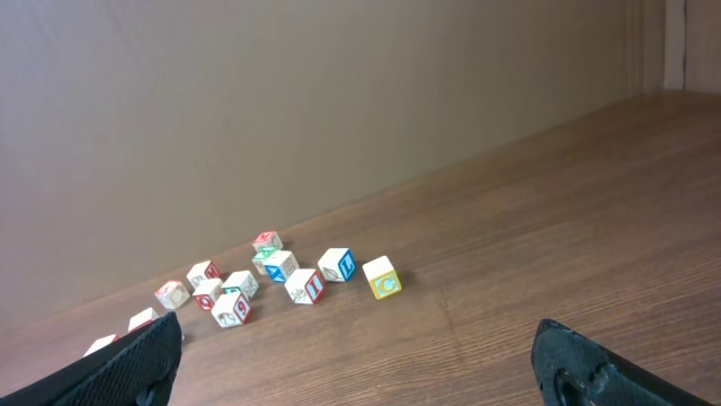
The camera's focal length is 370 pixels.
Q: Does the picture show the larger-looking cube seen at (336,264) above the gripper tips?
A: yes
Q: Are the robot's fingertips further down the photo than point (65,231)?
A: yes
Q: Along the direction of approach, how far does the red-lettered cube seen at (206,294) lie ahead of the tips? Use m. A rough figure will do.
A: 0.32 m
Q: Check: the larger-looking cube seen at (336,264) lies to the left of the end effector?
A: yes
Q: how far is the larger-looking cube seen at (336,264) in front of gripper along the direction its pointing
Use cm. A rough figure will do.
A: 29 cm
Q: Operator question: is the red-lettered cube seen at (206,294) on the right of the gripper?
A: no
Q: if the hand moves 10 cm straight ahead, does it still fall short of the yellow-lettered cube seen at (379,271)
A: yes
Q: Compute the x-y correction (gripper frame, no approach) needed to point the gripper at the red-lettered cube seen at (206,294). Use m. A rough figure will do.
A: 0.20 m to the left and 0.24 m down
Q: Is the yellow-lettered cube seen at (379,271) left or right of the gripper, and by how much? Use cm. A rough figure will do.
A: 2 cm to the right
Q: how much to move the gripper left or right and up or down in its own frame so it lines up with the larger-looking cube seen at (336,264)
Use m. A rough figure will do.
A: 0.03 m to the left and 0.18 m down
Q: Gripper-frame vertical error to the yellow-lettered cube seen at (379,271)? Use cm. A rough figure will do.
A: 16 cm down
